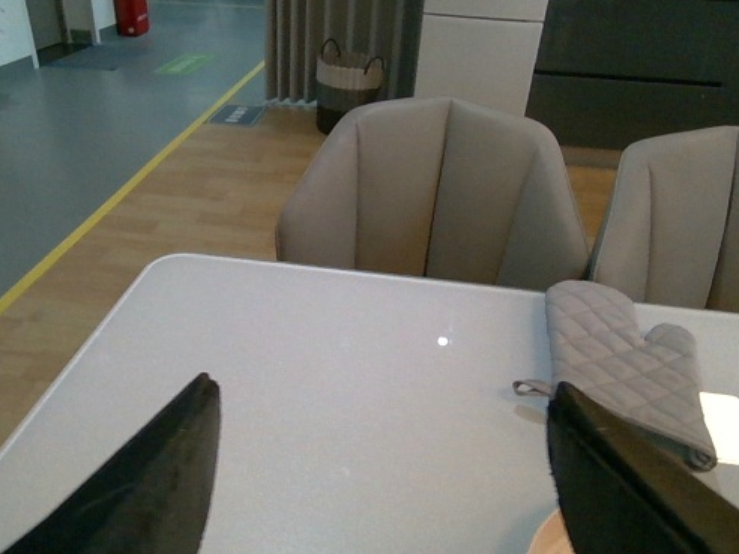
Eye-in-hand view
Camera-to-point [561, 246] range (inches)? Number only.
35.2
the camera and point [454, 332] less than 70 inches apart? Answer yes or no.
yes
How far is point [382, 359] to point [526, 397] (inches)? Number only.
6.1
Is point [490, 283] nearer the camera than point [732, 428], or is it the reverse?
point [732, 428]
